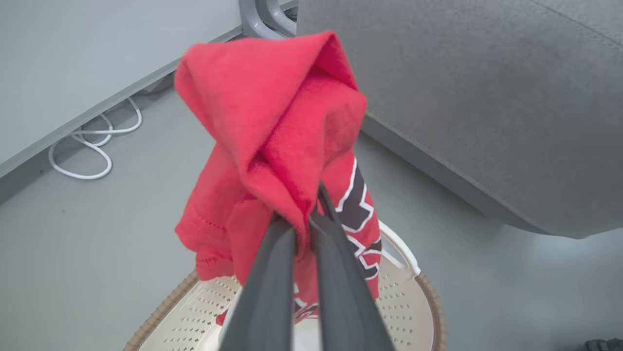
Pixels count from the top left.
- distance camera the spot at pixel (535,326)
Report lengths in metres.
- around 0.362 m
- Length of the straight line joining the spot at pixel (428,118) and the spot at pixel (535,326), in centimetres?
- around 38.2 cm
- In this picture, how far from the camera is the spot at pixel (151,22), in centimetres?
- around 43.6 cm
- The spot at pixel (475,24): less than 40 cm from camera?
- yes
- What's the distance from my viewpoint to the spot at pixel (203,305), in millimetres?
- around 279 mm
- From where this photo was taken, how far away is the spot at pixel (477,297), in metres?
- around 0.381 m
